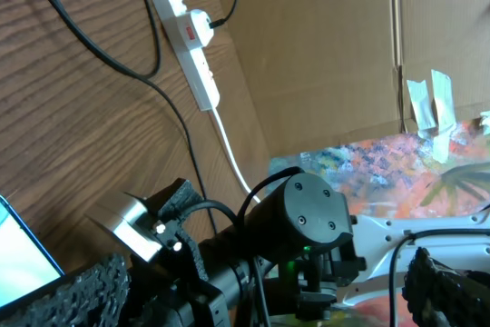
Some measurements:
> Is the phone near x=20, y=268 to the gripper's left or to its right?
left
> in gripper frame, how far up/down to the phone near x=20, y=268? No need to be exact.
4 centimetres down
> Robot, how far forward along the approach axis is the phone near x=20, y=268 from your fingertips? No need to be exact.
approximately 3 centimetres
